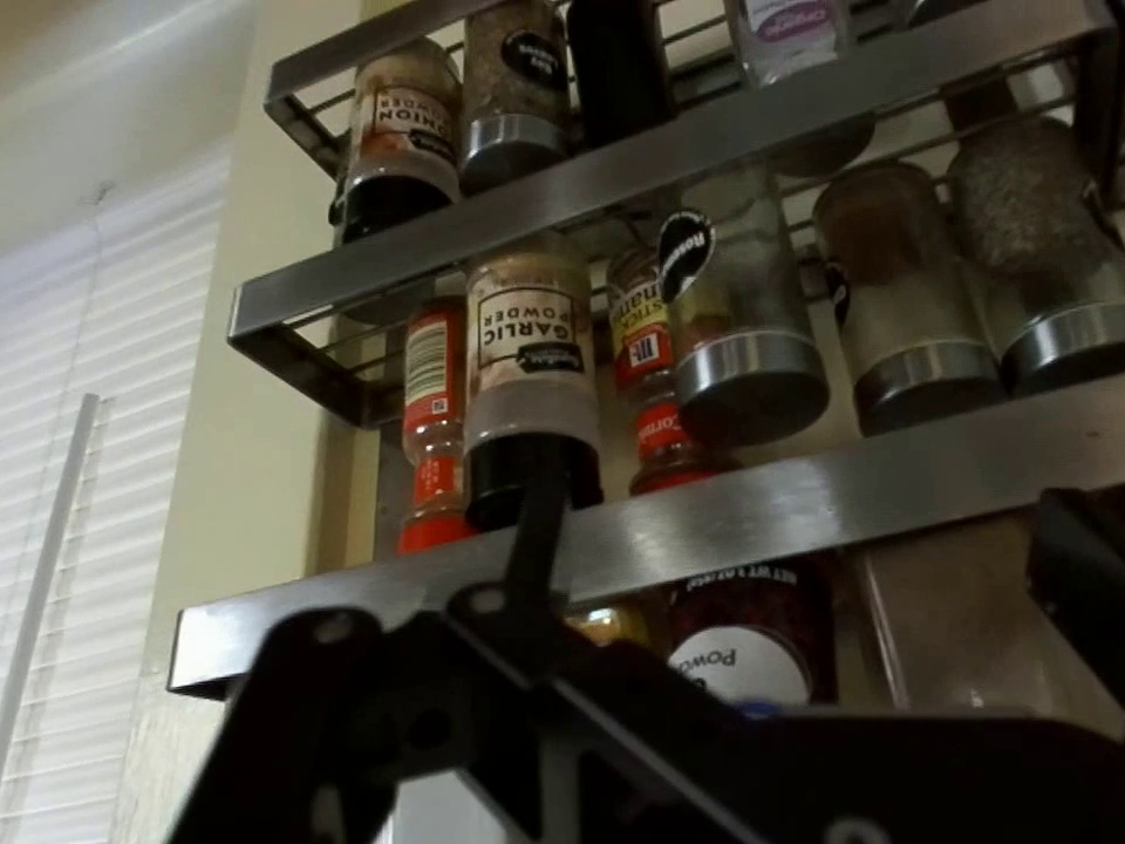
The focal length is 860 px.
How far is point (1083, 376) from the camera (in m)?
0.24
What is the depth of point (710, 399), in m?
0.24
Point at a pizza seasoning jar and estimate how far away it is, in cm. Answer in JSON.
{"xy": [516, 97], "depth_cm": 31.8}
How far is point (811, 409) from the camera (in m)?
0.25
